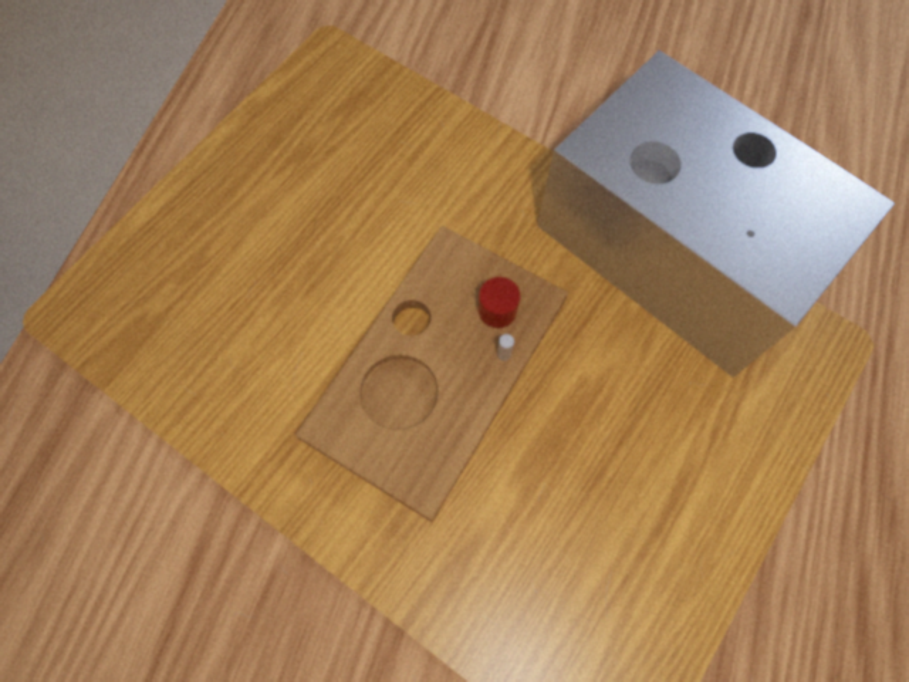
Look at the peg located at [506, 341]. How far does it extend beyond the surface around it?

2.0 cm

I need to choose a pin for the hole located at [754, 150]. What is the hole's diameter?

2.2 cm

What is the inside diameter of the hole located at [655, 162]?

2.5 cm

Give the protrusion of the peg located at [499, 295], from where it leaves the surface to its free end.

2.0 cm

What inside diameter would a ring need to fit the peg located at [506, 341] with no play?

0.7 cm

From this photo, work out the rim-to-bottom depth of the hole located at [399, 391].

0.7 cm

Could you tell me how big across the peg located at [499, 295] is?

2.2 cm

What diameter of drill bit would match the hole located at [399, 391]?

4.2 cm

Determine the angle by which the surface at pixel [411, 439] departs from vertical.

90 degrees

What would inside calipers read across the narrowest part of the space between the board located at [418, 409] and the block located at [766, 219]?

2.6 cm

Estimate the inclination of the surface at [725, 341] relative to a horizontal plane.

90 degrees

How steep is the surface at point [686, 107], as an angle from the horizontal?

0 degrees

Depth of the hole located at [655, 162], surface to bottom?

1.5 cm

